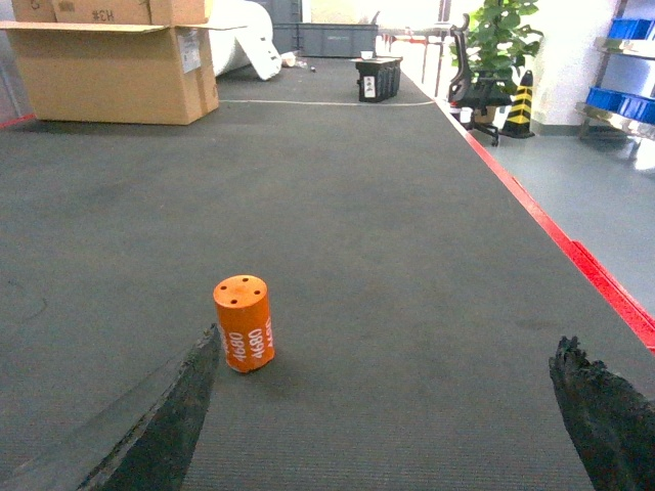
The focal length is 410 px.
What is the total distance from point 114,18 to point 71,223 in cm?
71.9

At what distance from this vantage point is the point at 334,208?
68.3cm

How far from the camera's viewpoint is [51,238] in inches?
22.85

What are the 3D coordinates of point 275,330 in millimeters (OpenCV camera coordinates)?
(-62, 78, 420)

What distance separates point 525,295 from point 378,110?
1010mm

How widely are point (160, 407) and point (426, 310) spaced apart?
1.321 ft

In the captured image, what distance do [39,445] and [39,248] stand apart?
342mm

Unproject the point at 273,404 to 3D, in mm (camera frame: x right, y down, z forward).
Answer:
(-53, 126, 344)

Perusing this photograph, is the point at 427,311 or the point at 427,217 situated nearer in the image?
the point at 427,311

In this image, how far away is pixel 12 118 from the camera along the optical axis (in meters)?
1.208

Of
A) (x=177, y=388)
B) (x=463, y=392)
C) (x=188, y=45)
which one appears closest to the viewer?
(x=177, y=388)

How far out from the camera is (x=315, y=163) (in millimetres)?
885

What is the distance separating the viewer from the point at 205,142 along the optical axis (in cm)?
100.7

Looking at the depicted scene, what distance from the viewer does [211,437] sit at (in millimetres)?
318

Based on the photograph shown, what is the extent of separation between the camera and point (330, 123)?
119.6 cm

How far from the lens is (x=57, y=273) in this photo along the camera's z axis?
1.644ft

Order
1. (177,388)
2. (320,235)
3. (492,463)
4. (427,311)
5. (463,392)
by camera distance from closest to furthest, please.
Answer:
(177,388) → (492,463) → (463,392) → (427,311) → (320,235)

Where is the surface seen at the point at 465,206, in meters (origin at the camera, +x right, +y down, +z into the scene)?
(0.220, -0.083, 0.704)

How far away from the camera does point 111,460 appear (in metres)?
0.063

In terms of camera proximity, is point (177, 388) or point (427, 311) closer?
point (177, 388)

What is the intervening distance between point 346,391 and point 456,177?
23.11 inches

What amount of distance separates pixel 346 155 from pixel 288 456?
73.1 centimetres

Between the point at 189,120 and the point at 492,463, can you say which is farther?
the point at 189,120
